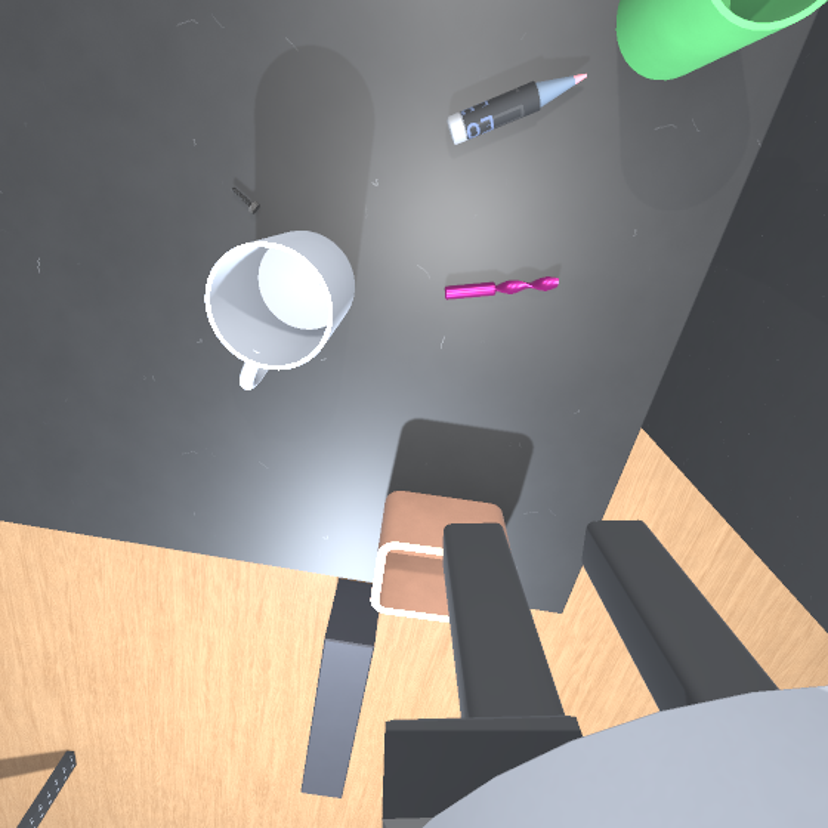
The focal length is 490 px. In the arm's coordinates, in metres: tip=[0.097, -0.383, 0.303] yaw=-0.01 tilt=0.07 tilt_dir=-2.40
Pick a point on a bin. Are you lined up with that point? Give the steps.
Bin: at (422, 533)
Spot straight below the gripper: (462, 295)
Error right in the picture ≈ -0.032 m
Error up in the picture ≈ -0.191 m
Picture right, in the arm's axes = (cos(yaw), sin(yaw)) = (cos(-0.01), sin(-0.01)) = (1.000, -0.010)
Picture up, in the arm's axes = (-sin(yaw), cos(yaw)) = (0.010, 1.000)
Move = error right × picture right + error up × picture up = -0.032 × (1.000, -0.010) + (-0.191) × (0.010, 1.000) = (-0.034, -0.191) m
Target = tip + move = (0.097, -0.383) + (-0.034, -0.191) = (0.063, -0.574) m
Length of the move = √((-0.034)² + (-0.191)²) = 0.194 m
Lined up (within 0.02 m)? 0.194 ≥ 0.02, so no
